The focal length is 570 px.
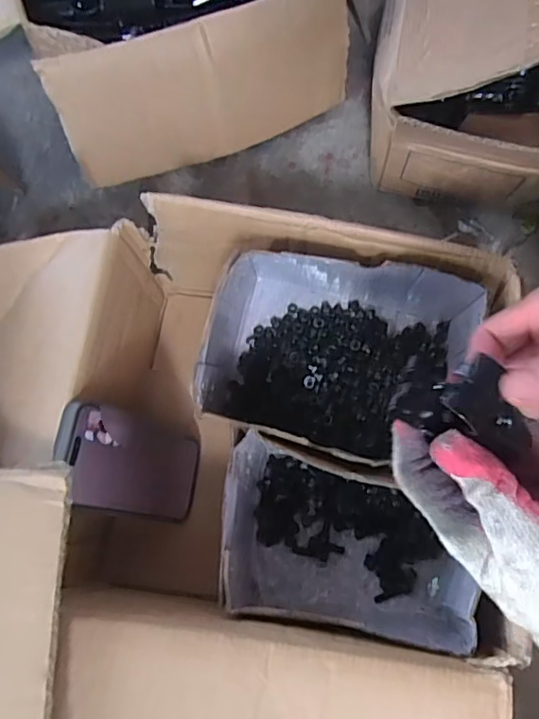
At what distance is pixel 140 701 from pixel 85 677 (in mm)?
36

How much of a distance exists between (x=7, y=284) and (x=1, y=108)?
0.295 m

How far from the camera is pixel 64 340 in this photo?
0.433m

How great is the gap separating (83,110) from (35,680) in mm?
469

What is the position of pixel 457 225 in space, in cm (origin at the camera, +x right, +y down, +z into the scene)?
(20.6, -14.7, 59.4)

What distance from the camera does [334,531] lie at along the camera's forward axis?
0.493 m

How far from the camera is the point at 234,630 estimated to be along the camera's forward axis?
366 mm

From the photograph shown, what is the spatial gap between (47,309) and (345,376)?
246mm

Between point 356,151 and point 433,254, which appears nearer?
point 433,254

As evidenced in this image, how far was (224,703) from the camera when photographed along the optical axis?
346 millimetres

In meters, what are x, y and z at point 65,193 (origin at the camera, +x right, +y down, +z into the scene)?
(-0.217, -0.182, 0.633)

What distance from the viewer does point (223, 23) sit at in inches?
20.71

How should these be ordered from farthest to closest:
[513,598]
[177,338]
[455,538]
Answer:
[177,338], [455,538], [513,598]

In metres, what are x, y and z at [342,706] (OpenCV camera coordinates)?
(0.045, 0.202, 0.339)

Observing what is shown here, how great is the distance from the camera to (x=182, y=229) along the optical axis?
0.486 meters

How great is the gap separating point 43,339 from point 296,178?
0.322 meters

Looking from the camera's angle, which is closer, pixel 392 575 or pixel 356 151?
pixel 392 575

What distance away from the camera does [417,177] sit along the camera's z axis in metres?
0.539

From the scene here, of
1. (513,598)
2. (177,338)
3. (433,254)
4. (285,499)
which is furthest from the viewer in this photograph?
(177,338)

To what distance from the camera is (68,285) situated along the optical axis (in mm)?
446

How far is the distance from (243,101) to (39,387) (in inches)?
14.03

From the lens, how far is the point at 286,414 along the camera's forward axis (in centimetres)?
49.0

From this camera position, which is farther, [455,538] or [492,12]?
[492,12]
